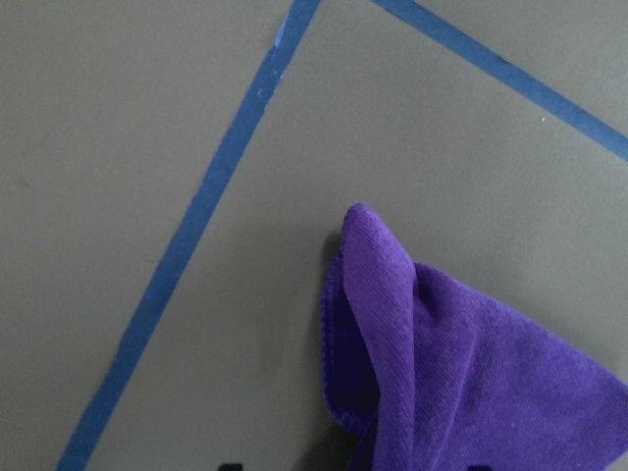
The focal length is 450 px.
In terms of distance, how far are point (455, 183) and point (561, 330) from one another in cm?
9.2

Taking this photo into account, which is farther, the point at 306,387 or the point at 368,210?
the point at 306,387

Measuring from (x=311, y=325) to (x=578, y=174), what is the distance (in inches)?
5.89

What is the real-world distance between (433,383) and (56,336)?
5.64 inches

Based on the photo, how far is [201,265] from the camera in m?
0.19

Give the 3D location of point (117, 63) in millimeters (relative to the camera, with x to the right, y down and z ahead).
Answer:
(-78, -67, 178)

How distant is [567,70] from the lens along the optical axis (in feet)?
0.72

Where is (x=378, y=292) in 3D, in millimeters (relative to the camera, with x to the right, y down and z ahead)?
(22, 20, 156)

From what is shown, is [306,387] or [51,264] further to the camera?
[306,387]

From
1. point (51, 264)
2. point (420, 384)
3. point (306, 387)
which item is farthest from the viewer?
point (306, 387)

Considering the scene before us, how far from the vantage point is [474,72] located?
0.21 m

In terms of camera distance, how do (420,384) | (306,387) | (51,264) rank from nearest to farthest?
(420,384) < (51,264) < (306,387)

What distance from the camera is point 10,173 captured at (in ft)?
0.56

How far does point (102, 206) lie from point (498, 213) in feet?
0.57

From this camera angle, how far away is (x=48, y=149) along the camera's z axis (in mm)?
174

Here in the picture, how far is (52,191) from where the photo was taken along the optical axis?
0.573ft

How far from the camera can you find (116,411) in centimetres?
18.2

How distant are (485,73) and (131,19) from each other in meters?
0.15

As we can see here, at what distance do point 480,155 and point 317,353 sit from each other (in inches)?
4.62

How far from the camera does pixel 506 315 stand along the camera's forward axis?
174mm

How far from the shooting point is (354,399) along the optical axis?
19.5cm

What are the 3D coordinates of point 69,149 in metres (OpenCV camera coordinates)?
(-0.095, -0.033, 0.175)

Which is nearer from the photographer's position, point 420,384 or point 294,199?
point 420,384
